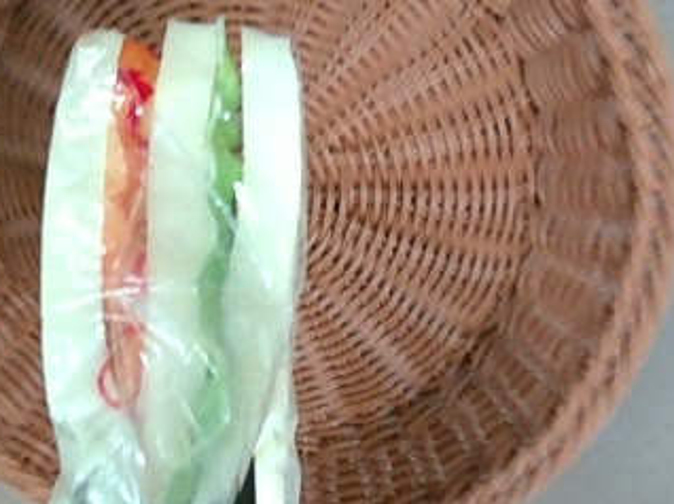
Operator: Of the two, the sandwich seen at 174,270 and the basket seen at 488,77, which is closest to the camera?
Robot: the sandwich
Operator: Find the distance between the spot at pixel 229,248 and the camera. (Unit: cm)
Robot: 13.3 cm
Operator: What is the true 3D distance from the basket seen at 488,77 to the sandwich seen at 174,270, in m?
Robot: 0.190 m
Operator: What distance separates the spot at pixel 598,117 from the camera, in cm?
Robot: 26.4 cm
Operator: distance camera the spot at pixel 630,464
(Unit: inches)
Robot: 13.8 in
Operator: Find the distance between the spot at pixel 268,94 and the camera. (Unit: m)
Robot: 0.141 m
